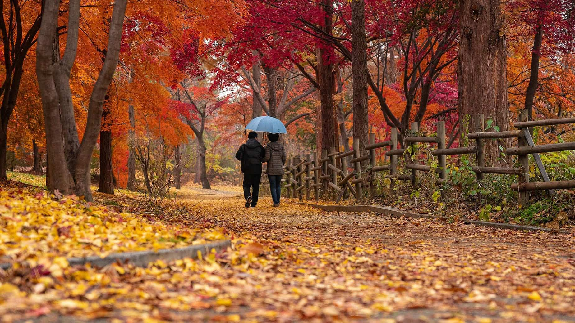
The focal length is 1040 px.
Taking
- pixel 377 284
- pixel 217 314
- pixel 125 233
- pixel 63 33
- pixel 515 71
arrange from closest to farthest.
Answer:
pixel 217 314, pixel 377 284, pixel 125 233, pixel 63 33, pixel 515 71

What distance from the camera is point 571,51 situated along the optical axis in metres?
33.1

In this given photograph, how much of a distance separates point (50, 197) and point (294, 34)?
52.6 feet

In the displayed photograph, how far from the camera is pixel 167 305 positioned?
4836mm

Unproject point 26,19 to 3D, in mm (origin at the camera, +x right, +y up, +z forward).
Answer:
(-6003, 3272, 23953)

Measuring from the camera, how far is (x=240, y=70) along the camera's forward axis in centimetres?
4716

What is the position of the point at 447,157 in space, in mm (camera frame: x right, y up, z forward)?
(3033, 83, 19766)

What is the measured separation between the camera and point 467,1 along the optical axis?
16594 mm

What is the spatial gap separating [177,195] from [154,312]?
37.8m

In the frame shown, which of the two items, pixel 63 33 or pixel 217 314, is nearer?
pixel 217 314

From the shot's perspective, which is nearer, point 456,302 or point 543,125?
point 456,302

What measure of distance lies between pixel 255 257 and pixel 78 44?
54.8ft

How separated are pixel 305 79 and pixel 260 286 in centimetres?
4827

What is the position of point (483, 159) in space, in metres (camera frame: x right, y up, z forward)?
(2.70, 0.03, 14.32)

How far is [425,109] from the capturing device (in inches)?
1152

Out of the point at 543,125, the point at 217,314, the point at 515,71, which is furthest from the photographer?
the point at 515,71

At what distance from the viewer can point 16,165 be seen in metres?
61.9

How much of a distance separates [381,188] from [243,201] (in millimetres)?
11210

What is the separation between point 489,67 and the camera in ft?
54.2

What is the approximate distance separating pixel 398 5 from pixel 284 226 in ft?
44.6

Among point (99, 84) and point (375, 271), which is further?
point (99, 84)

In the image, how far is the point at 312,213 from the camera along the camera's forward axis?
64.9ft

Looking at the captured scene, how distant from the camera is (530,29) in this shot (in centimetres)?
2787
